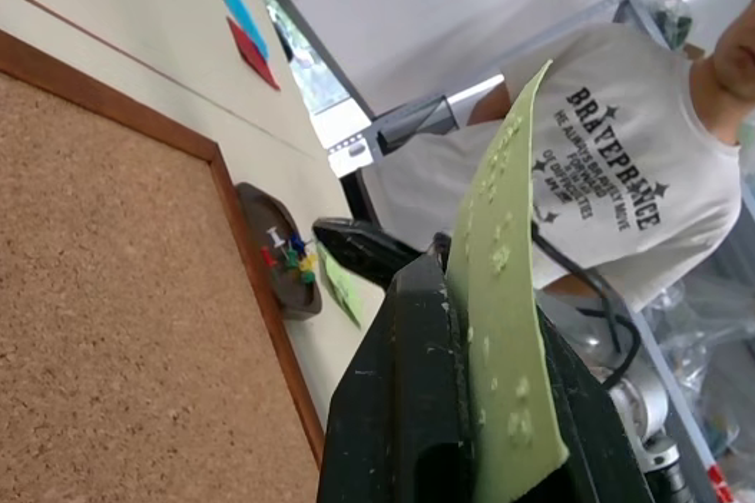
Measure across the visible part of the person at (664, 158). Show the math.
True size ≈ 41.7 cm
Endpoints: (573, 32), (722, 239)
Size in pixels = sqrt((722 - 573)^2 + (239 - 32)^2) = 255 px
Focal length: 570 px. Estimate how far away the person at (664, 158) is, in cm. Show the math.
Depth = focal length * true size / size in pixels = 570 * 41.7 / 255 = 93.2 cm
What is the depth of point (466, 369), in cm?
6.9
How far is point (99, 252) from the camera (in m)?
0.201
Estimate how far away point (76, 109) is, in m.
0.226
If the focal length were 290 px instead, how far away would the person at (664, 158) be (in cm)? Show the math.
Depth = focal length * true size / size in pixels = 290 * 41.7 / 255 = 47.4 cm
